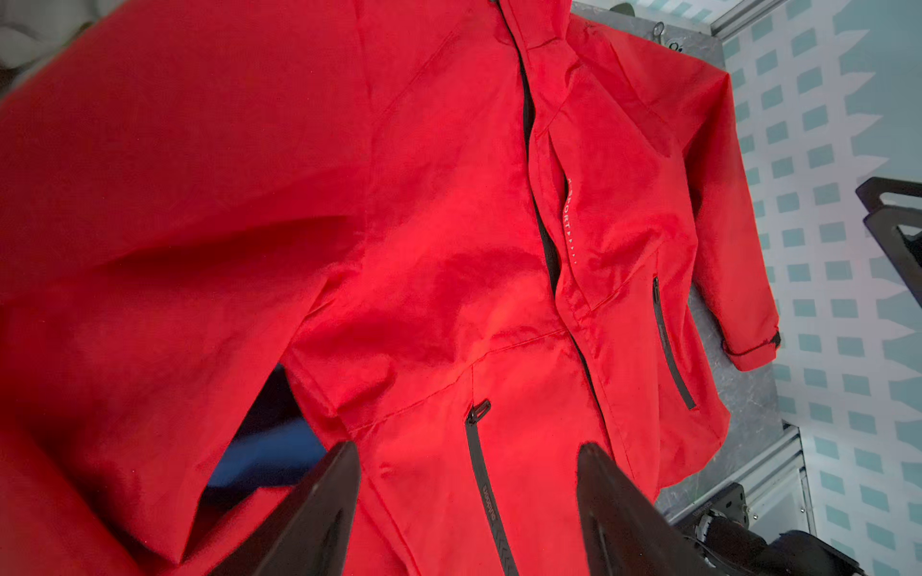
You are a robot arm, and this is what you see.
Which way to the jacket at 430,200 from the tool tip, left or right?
For the jacket at 430,200, it's left.
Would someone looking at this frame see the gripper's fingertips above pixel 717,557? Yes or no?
Yes.
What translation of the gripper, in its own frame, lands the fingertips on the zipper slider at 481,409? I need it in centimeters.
It's 1.5 centimeters right, 13.4 centimeters down and 14.2 centimeters forward in the gripper's frame.
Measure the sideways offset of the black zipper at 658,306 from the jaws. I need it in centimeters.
Should be 25.9 centimeters right.
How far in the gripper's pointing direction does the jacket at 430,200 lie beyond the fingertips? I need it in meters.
Roughly 0.181 meters.
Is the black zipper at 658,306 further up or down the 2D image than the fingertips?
In the 2D image, the black zipper at 658,306 appears further up.
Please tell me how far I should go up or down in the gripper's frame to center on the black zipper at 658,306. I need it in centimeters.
The TCP, moving up or down in the tool frame to center on the black zipper at 658,306, needs to go 13.7 centimeters down.
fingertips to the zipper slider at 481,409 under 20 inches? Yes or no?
Yes
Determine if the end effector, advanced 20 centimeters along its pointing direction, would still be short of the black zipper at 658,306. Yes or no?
Yes
